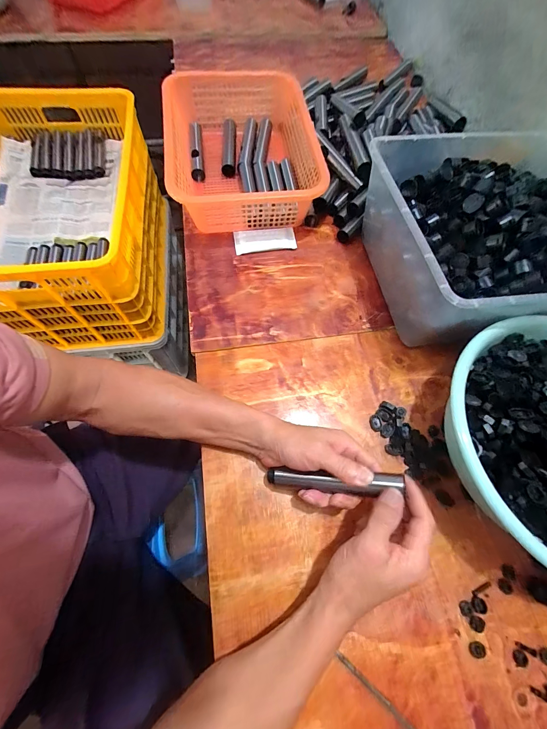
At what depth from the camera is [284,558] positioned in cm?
33.2

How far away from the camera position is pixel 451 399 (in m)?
0.330

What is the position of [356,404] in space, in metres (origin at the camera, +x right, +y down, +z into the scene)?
(0.119, 0.058, 0.409)

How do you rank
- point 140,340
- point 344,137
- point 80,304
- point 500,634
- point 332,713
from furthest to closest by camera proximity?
point 140,340, point 80,304, point 344,137, point 500,634, point 332,713

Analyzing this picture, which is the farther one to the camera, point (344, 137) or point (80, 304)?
point (80, 304)

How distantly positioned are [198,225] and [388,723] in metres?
0.675

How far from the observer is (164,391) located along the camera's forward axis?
35.1 centimetres

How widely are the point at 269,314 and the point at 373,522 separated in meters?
0.321

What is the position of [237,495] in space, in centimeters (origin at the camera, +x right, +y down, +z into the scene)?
(-4.5, 16.4, 35.9)

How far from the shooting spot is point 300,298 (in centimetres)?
47.9

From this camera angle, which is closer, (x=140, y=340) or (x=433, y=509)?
(x=433, y=509)

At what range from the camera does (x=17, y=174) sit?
78.2 cm

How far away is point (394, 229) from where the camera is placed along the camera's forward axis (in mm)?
422

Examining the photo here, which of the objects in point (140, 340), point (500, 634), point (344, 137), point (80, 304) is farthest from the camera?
point (140, 340)

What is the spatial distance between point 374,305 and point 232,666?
0.482 metres

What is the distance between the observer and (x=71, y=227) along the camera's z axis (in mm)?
733

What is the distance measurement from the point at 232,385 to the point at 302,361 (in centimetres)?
11.1

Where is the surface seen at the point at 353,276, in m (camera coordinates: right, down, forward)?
(0.140, -0.151, 0.503)

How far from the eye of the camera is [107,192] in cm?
76.6

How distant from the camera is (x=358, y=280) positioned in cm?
49.8

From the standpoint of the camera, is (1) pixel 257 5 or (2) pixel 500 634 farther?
(1) pixel 257 5

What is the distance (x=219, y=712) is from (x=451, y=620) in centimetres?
25.3

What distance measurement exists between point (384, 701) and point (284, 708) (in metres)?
0.121
